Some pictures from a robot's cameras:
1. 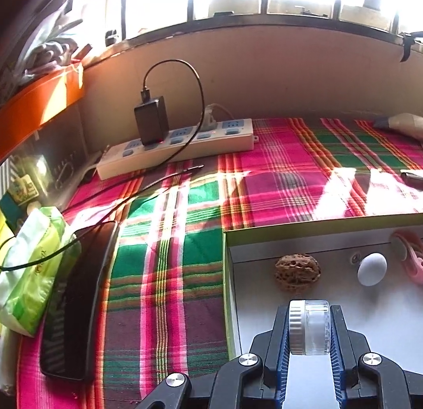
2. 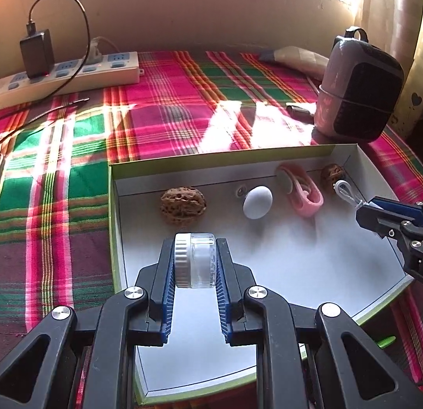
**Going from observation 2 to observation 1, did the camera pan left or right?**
left

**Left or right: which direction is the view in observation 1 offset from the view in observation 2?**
left

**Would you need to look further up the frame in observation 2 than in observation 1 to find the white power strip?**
yes

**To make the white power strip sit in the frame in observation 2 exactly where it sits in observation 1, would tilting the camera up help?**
yes

